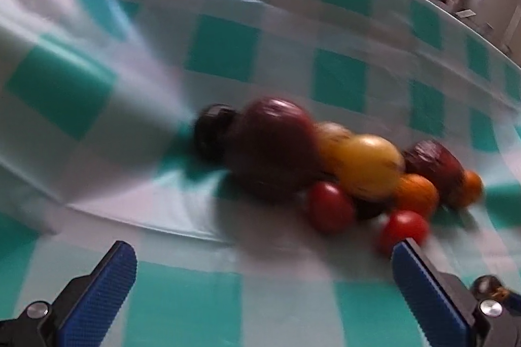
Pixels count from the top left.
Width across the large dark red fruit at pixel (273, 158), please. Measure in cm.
Roughly 6.0 centimetres.
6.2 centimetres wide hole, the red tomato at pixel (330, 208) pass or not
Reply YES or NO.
YES.
